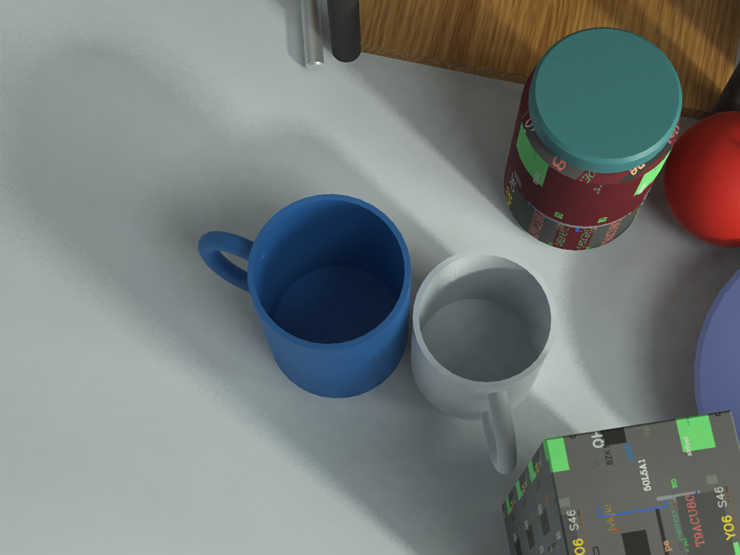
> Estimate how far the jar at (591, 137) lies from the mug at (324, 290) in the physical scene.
That's roughly 18.4 centimetres.
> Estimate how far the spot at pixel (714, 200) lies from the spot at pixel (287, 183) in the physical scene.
That's roughly 23.9 centimetres.
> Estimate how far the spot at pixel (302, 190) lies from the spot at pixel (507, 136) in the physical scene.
That's roughly 12.4 centimetres.
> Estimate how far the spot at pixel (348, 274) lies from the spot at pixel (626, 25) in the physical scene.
That's roughly 22.3 centimetres.
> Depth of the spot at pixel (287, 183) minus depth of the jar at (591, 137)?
Depth difference is 13.1 centimetres.
